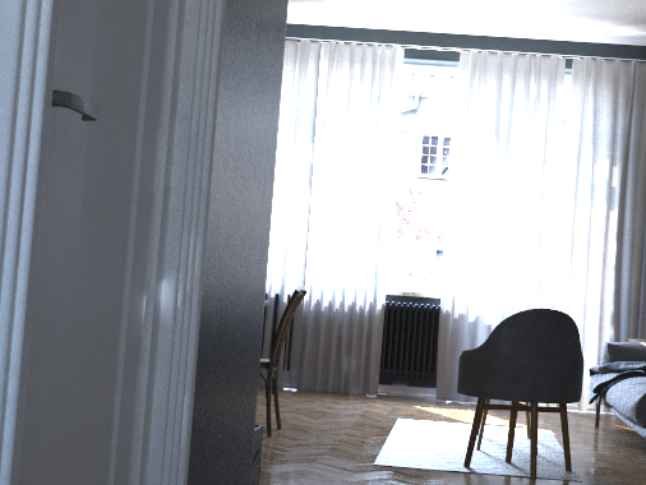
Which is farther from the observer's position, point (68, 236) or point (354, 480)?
point (354, 480)

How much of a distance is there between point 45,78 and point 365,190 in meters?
7.47

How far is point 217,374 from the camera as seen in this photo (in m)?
2.97

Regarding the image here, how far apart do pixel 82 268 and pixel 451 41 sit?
747 cm

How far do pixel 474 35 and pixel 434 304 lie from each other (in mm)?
2204

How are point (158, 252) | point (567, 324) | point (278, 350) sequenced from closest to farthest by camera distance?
point (158, 252), point (567, 324), point (278, 350)

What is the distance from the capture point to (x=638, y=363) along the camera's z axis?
7.12m

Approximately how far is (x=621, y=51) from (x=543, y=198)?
54.6 inches

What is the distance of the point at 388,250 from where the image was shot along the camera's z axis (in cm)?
895

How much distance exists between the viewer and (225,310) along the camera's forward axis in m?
3.01

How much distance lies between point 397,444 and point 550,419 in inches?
85.9

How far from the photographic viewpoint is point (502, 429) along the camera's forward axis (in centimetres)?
717

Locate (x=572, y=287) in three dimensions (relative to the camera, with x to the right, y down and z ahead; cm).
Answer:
(194, 35, 869)

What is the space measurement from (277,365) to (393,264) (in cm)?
283

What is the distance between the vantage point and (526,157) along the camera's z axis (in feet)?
28.8

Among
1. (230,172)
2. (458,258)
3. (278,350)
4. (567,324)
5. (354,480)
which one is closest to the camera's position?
(230,172)

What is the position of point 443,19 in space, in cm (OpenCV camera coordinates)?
(96, -176, 890)

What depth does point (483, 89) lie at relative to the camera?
348 inches

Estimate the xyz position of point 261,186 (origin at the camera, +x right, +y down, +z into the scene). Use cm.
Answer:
(-18, -16, 338)

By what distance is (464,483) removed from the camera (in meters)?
5.08

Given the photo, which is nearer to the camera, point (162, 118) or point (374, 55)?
point (162, 118)

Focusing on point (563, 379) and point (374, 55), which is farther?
point (374, 55)

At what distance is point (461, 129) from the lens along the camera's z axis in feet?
29.2
